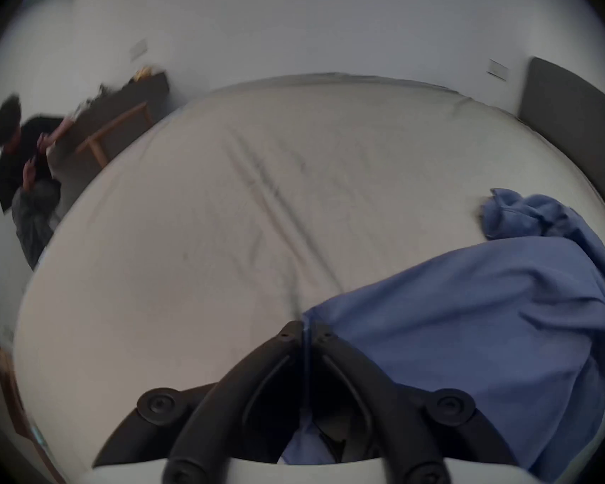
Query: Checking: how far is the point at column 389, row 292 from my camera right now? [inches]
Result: 5.0in.
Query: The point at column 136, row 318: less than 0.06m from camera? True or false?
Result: False.
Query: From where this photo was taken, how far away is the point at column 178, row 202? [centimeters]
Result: 21.6cm.
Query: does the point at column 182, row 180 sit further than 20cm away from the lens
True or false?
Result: True.
